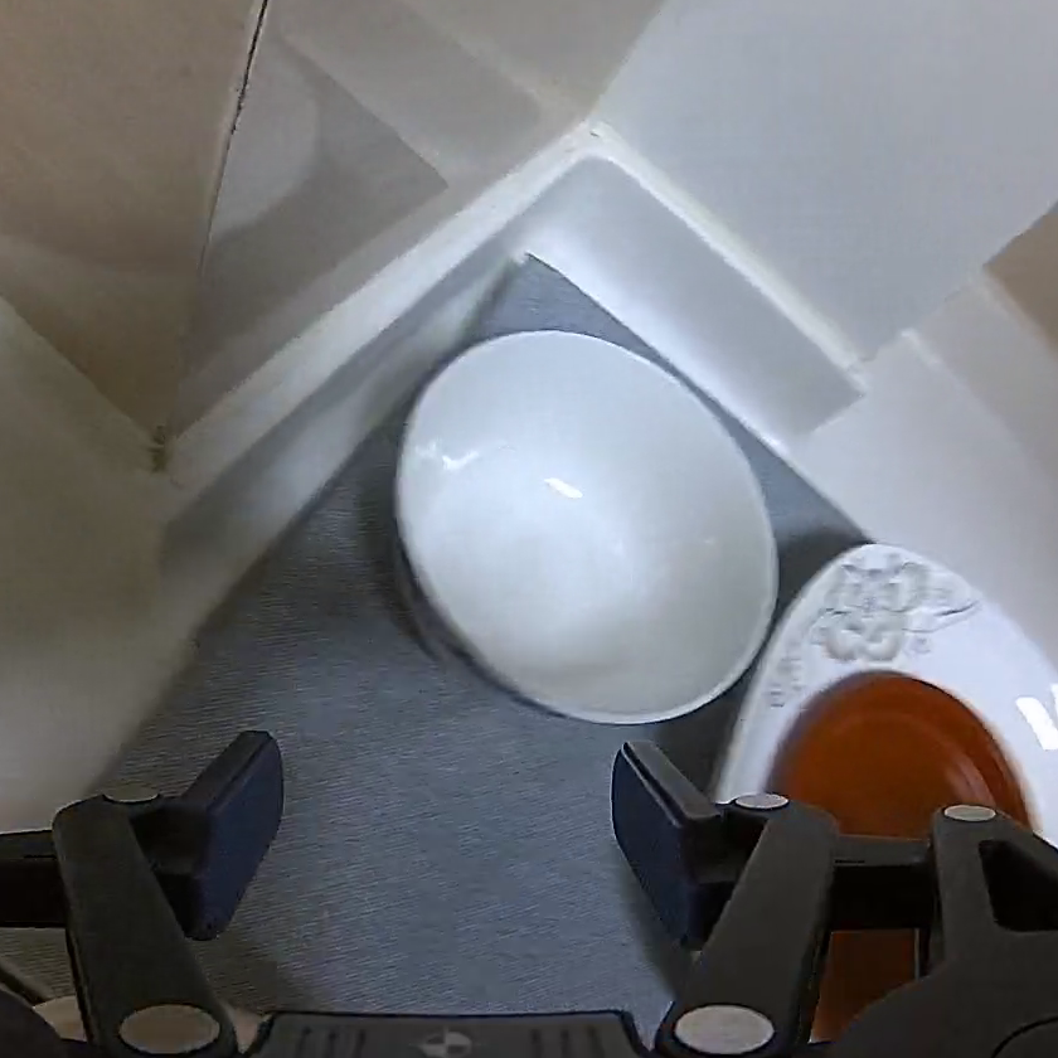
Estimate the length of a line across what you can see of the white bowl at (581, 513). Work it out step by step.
Actual size ≈ 12.6 cm
Opposite edges: (462, 355), (708, 700)
Size in the image = √((708 − 462)² + (700 − 355)²) = 424 px
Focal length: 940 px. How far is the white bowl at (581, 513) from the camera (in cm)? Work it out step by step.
Depth = focal length × actual size / size in the image = 940 × 12.6 / 424 = 27.9 cm
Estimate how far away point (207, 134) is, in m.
0.142
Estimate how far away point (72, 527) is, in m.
0.261
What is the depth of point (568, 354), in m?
0.292
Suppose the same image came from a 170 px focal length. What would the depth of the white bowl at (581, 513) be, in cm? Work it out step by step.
Depth = focal length × actual size / size in the image = 170 × 12.6 / 424 = 5.1 cm
